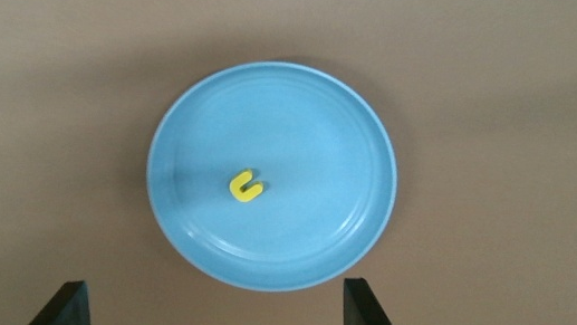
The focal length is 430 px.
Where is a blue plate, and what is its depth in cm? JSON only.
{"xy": [284, 121], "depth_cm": 34.5}
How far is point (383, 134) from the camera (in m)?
0.319
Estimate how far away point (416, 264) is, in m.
0.381
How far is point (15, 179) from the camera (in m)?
0.385
